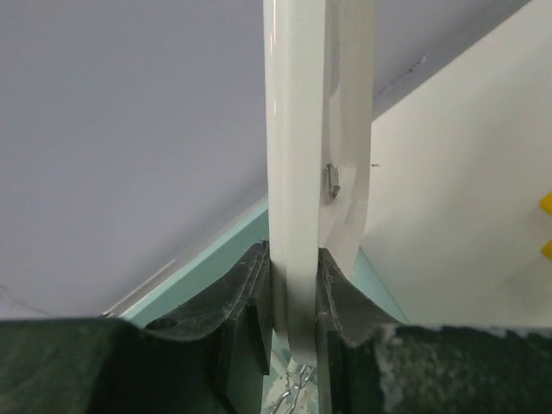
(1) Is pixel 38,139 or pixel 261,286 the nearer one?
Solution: Pixel 261,286, it seems.
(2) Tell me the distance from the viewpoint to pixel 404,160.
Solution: About 46.1 centimeters.
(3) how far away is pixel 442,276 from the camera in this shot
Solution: It's about 36.4 centimeters away.
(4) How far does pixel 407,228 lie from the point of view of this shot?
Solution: Estimated at 41.3 centimeters.
